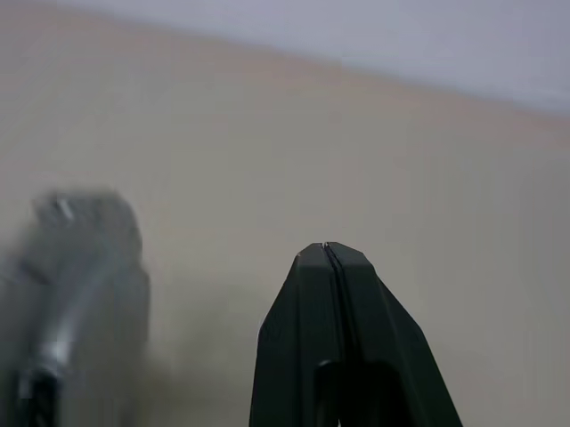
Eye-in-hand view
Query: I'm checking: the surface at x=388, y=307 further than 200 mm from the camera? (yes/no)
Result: no
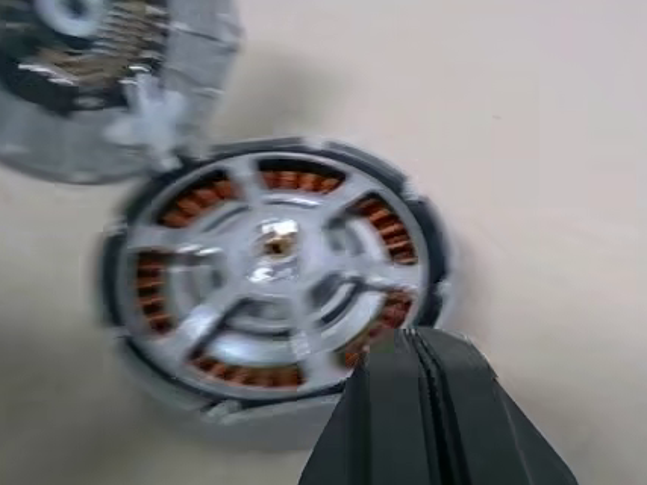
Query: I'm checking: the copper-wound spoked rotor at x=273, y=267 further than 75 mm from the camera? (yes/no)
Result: yes
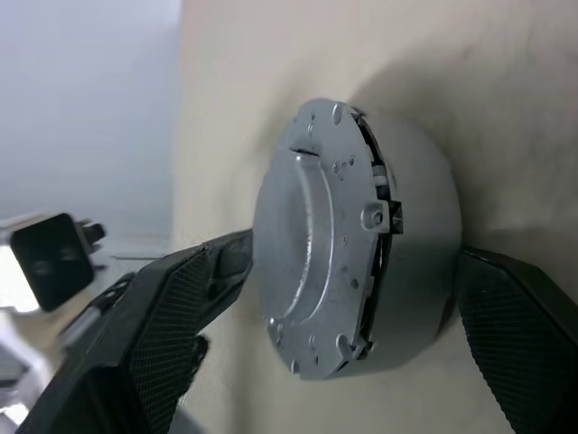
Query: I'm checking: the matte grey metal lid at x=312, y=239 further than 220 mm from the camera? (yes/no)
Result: no
